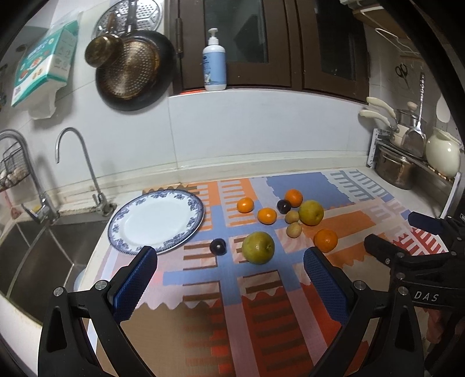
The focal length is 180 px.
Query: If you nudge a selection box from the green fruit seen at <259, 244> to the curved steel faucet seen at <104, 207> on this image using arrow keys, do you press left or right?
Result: Left
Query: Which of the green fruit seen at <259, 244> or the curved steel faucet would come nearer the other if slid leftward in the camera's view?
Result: The green fruit
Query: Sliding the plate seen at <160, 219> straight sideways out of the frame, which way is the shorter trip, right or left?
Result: Left
